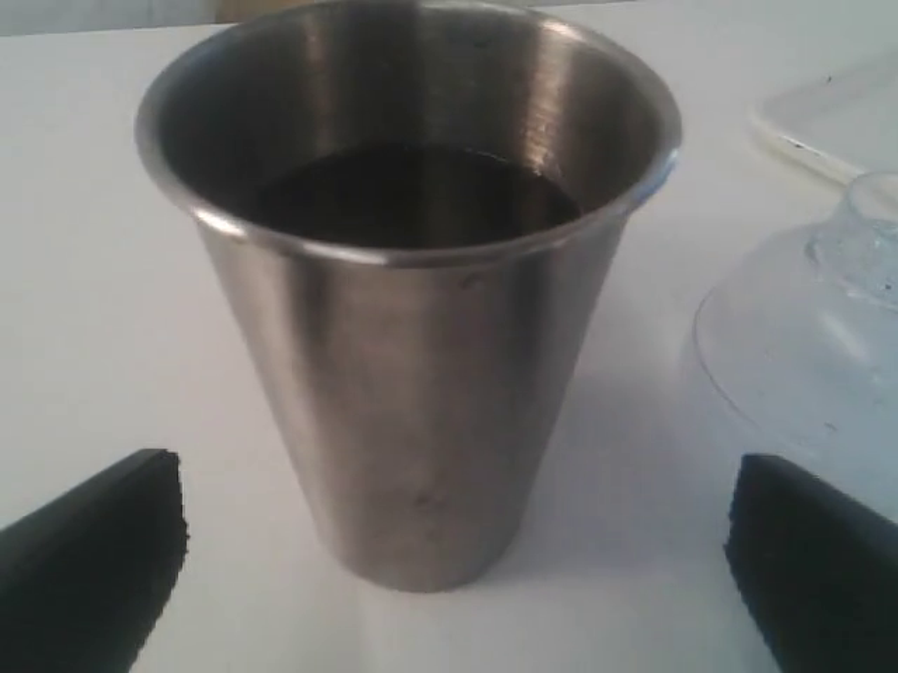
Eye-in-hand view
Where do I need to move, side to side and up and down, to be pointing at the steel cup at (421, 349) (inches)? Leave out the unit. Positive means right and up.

(-0.2, +1.2)

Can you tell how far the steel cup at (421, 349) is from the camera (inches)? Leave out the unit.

3.9

